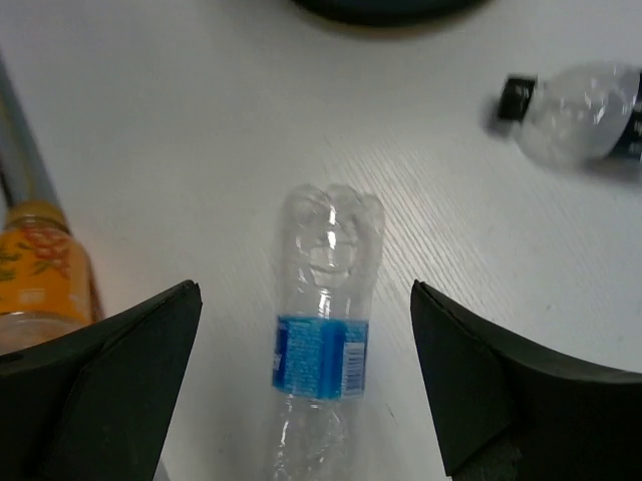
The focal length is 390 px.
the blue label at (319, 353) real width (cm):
5.0
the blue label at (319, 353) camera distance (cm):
20.8
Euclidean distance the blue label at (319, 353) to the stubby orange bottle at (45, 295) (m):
0.166
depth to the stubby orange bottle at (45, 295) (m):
0.230
